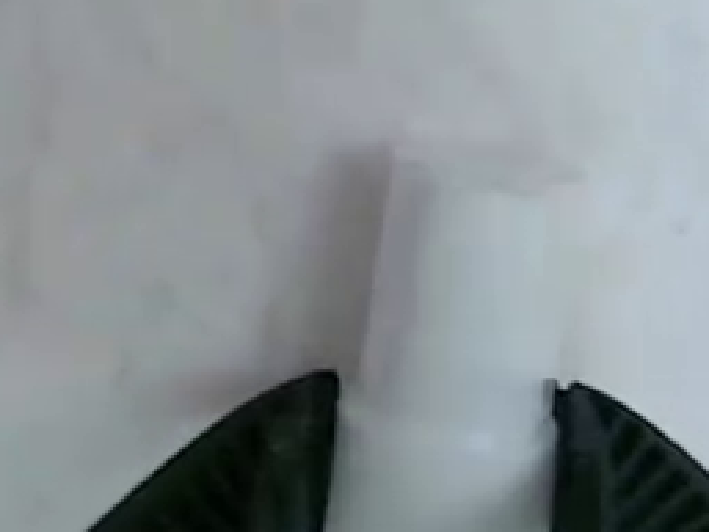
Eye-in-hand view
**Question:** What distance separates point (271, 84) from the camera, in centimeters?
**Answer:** Approximately 13.3 cm.

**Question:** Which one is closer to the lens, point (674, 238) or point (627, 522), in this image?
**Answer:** Point (627, 522).

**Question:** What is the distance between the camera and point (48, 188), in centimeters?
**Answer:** Approximately 13.9 cm.

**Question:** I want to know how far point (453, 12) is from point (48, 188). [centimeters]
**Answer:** Approximately 4.8 cm.

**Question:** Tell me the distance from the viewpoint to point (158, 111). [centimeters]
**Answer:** Approximately 13.5 cm.

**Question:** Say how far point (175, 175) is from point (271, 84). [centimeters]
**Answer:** Approximately 1.5 cm.

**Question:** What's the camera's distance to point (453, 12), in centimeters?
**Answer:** Approximately 12.9 cm.

